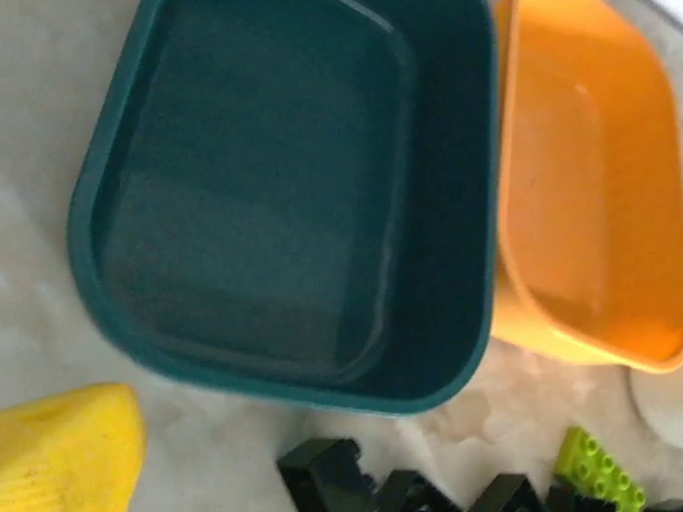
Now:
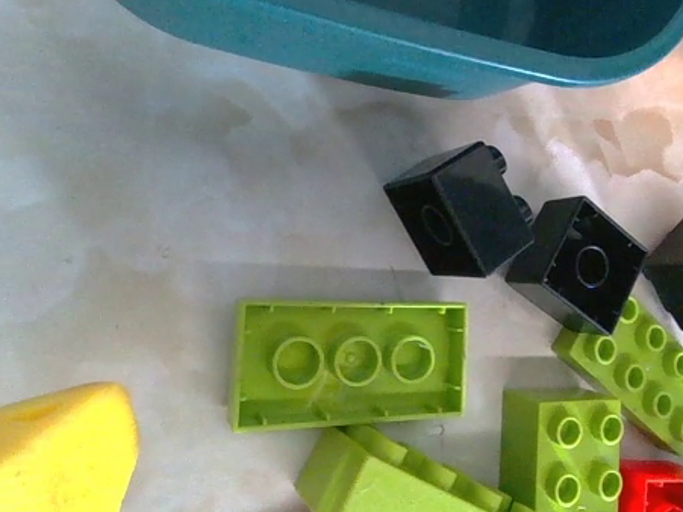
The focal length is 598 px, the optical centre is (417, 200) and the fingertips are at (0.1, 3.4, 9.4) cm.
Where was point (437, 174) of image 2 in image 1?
[312, 465]
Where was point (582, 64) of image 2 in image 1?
[407, 405]
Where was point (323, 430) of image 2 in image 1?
out of view
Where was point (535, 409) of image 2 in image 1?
out of view
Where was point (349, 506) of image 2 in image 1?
out of view
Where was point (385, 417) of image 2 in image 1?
out of view
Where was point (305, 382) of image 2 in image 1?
out of view
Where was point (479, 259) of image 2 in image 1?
out of view
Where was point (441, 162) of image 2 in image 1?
[315, 455]
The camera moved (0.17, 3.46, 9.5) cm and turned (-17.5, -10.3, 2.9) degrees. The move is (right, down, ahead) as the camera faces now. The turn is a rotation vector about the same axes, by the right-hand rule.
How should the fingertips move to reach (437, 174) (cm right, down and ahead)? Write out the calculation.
Match in image 1: (312, 465)
Lens distortion: small
Corrected for the turn = (312, 465) rotated by (17.5, 10.3, -2.9) degrees = (433, 267)
Shift in y = 267 − 174 = 93 px
Pixels from centre = 267 − 200 = 67 px
Depth = (focal length × move down − pixels from centre × move ahead) / shift = (598 × 3.46 − 67 × 9.5) / 93 = (2069.08 − 636.5) / 93 = 1432.58 / 93 = 15.4 cm
Right of the camera = (x − centre x) × depth / focal length = (437 − 417) × 15.4 / 598 = 0.5 cm
Down from the camera = (y − centre y) × depth / focal length = (174 − 200) × 15.4 / 598 = -0.7 cm
From the fingertips = (right, down, depth) − fingertips = (0.5, -0.7, 15.4) − (0.1, 3.4, 9.4) = (0.4, -4.1, 6.0) cm
Would closing now pinch that exact spot? no
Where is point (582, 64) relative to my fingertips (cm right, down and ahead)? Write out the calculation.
Match in image 1: (407, 405)
Lens distortion: small
Corrected for the turn = (407, 405) rotated by (17.5, 10.3, -2.9) degrees = (519, 213)
Shift in y = 213 − 64 = 149 px
Pixels from centre = 213 − 200 = 13 px
Depth = (focal length × move down − pixels from centre × move ahead) / shift = (598 × 3.46 − 13 × 9.5) / 149 = (2069.08 − 123.5) / 149 = 1945.58 / 149 = 13.1 cm
Right of the camera = (x − centre x) × depth / focal length = (582 − 417) × 13.1 / 598 = 3.6 cm
Down from the camera = (y − centre y) × depth / focal length = (64 − 200) × 13.1 / 598 = -3.0 cm
From the fingertips = (right, down, depth) − fingertips = (3.6, -3.0, 13.1) − (0.1, 3.4, 9.4) = (3.5, -6.4, 3.7) cm
Would closing now pinch that exact spot? no
